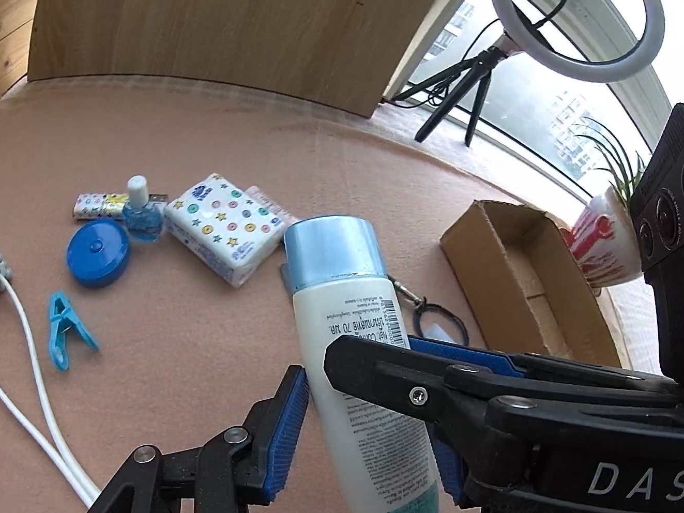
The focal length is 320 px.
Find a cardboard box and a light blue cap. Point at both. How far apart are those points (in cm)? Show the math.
Cardboard box: pixel (521, 296), depth ≈ 24.9 cm
Light blue cap: pixel (323, 247), depth ≈ 12.4 cm
Difference across the image ≈ 15.1 cm
Depth difference = 24.9 - 12.4 = 12.5 cm
Distance = √(difference across the image² + depth difference²) = √(15.1² + 12.5²) = 19.6 cm
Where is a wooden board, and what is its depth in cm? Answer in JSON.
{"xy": [309, 18], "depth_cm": 27.8}
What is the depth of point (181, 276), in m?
0.19
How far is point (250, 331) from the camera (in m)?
0.20
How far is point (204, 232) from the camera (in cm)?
18.7
